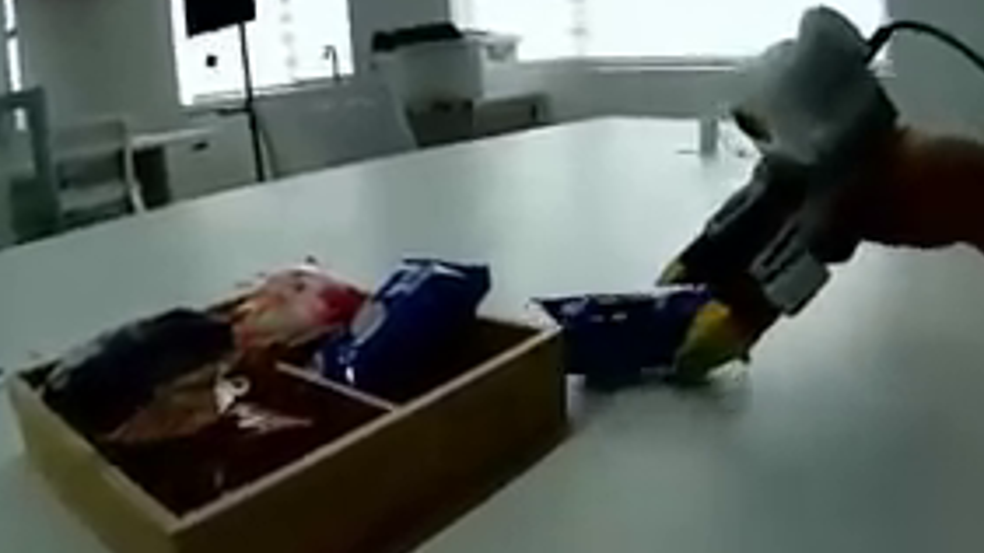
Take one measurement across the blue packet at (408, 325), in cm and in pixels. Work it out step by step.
Real span ≈ 4.2 cm
Edge pixels: (375, 294), (439, 355)
Span in the image = √((439 − 375)² + (355 − 294)²) = 88 px
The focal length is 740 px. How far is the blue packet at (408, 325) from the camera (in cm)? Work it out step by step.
Depth = focal length × real span / span in the image = 740 × 4.2 / 88 = 35.3 cm
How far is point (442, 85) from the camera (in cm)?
246.1
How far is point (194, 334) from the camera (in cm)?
31.0
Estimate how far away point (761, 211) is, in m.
0.392
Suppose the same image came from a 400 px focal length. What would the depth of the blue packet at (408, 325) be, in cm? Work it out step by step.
Depth = focal length × real span / span in the image = 400 × 4.2 / 88 = 19.1 cm
